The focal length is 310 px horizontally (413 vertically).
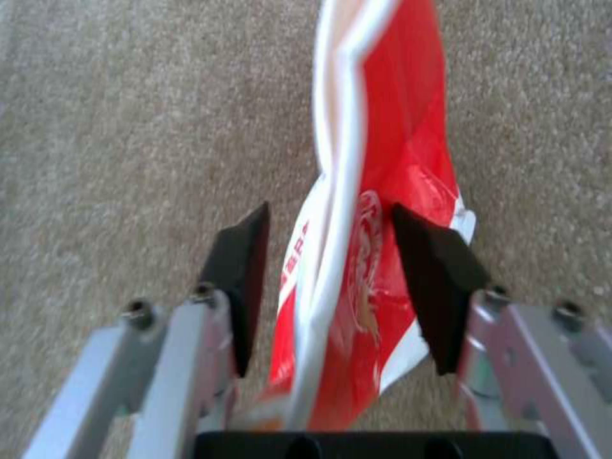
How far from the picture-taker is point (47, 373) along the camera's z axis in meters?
0.156

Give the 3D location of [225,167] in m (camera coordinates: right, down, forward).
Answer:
(-0.041, -0.023, 0.158)

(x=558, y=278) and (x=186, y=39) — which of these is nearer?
(x=558, y=278)

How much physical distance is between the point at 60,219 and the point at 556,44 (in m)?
0.263

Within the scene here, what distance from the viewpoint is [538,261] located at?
12.6 centimetres

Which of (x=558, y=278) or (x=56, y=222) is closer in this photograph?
(x=558, y=278)

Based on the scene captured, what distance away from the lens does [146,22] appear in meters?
0.183

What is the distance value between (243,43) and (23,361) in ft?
0.569

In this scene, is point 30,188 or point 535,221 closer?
point 535,221

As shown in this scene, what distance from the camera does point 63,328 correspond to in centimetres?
15.9

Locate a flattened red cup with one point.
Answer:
(364,255)

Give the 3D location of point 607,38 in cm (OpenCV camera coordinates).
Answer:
(13.5, -6.3, 13.5)

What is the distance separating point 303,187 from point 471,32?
0.100 meters

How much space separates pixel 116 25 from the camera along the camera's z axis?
187 millimetres

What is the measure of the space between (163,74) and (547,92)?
196 mm

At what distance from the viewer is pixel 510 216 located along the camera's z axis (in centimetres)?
13.1

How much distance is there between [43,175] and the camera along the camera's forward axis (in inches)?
6.99

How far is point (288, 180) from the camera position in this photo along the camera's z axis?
151 mm
